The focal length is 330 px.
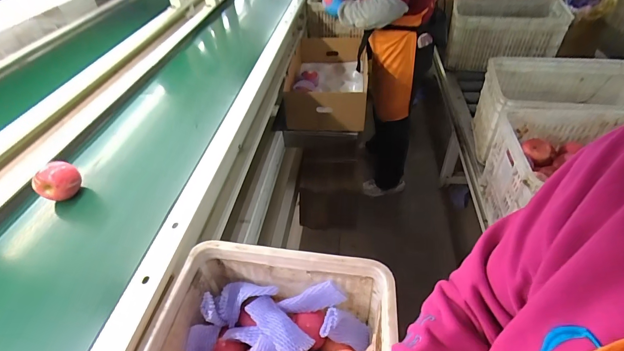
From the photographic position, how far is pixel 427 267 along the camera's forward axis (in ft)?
5.474

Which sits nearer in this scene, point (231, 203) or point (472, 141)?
point (231, 203)

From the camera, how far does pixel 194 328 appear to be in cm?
55.7

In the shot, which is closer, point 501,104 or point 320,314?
point 320,314

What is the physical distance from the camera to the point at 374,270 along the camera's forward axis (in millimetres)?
549

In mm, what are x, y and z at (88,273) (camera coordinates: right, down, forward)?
(-575, 253, 848)

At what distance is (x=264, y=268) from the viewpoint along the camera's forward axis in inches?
23.51

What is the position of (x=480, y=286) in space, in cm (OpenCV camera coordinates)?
(15.7, 10.4, 31.2)

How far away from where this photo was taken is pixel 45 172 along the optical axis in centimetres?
67.0

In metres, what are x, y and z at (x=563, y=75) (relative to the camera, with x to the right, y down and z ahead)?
(0.910, -0.363, 1.218)

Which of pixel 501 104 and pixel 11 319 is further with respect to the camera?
pixel 501 104

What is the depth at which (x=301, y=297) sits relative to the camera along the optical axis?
0.601 meters

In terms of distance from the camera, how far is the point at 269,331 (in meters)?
0.564

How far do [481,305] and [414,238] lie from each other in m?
1.457

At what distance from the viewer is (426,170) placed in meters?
1.713

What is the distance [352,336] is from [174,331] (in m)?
0.312

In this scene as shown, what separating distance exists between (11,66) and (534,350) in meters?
1.802

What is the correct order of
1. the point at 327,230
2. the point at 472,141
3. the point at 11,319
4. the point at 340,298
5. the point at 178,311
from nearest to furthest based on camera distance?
the point at 178,311 → the point at 340,298 → the point at 11,319 → the point at 472,141 → the point at 327,230

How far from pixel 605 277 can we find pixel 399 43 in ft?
3.912

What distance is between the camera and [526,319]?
22.8cm

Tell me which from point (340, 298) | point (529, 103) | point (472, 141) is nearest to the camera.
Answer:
point (340, 298)

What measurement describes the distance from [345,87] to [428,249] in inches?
36.36

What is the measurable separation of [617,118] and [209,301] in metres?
1.206
